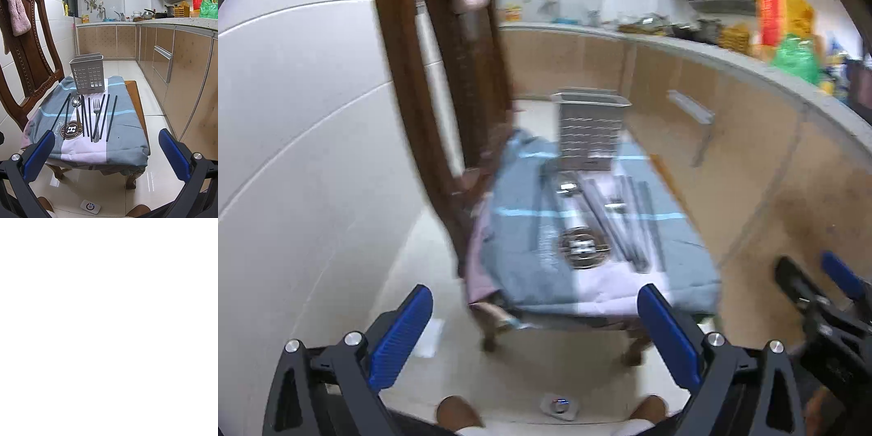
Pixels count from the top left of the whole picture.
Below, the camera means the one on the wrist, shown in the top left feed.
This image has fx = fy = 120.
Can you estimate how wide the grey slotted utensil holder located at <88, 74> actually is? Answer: around 5.3 inches
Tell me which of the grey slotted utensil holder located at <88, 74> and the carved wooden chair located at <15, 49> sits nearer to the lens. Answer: the carved wooden chair
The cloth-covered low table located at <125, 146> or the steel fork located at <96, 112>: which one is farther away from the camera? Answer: the steel fork
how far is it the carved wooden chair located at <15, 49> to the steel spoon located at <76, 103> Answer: around 12.8 inches
